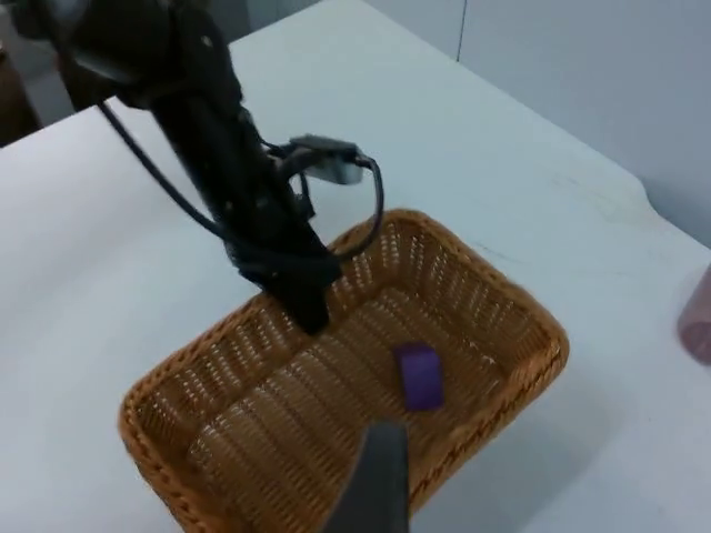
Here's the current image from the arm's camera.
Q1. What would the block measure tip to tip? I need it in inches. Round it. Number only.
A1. 2

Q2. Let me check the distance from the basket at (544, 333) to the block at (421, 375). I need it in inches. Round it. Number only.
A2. 4

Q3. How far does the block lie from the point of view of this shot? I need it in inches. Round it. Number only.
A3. 21

